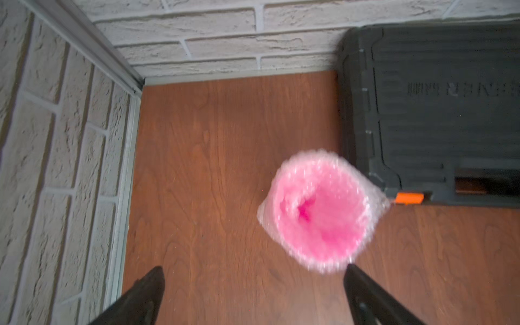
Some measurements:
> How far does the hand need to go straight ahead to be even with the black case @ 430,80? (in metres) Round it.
0.24 m
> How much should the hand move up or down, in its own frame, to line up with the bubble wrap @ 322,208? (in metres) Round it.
0.03 m down
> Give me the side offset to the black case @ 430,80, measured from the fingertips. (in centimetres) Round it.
27 cm right
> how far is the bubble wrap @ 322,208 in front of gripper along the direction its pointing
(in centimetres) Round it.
9 cm
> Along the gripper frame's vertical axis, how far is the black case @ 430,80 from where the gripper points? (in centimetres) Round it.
7 cm up
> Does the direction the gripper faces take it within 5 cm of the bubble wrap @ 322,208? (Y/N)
N
